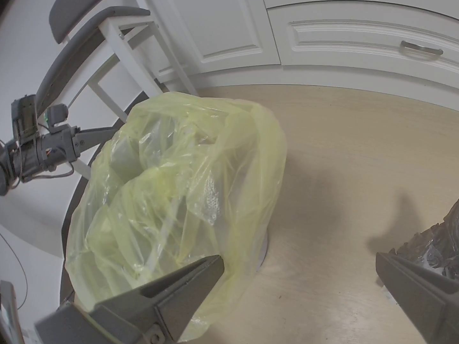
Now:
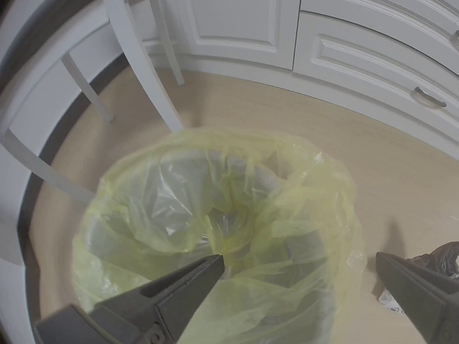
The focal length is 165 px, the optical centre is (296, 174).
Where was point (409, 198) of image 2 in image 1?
[424, 166]
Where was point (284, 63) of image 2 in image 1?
[273, 59]
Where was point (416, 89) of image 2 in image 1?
[402, 43]
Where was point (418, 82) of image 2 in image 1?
[401, 36]
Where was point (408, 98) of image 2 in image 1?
[398, 56]
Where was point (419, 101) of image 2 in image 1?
[411, 56]
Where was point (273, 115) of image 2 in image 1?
[270, 107]
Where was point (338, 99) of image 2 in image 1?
[331, 80]
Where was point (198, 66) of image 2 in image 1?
[209, 83]
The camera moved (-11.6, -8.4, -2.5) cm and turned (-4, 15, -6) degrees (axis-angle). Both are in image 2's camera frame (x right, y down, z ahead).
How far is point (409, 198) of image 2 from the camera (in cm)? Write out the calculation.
In image 1: (424, 166)
Lens distortion: too large to triangulate
Estimated depth: about 40.4 cm
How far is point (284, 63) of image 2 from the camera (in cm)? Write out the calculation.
In image 1: (273, 59)
Lens distortion: too large to triangulate
Estimated depth: about 43.3 cm
